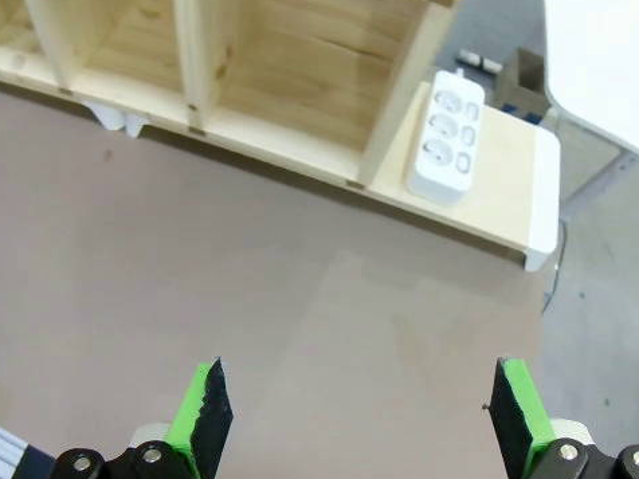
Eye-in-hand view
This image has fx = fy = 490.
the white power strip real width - 7 cm
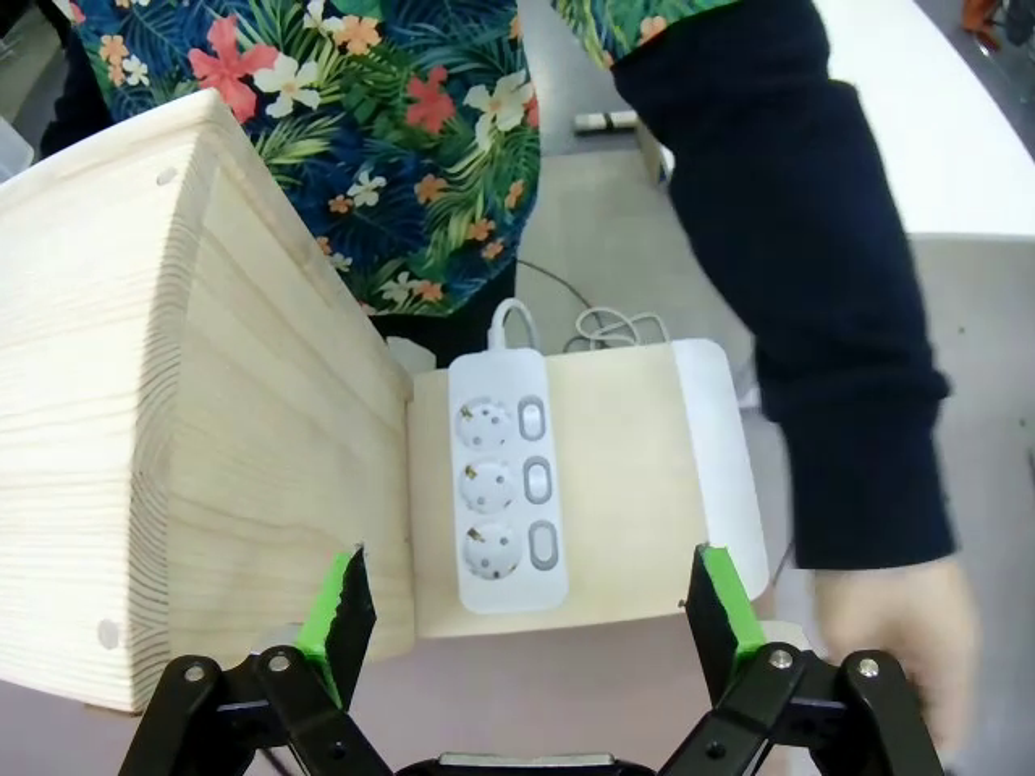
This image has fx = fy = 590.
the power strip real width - 7 cm
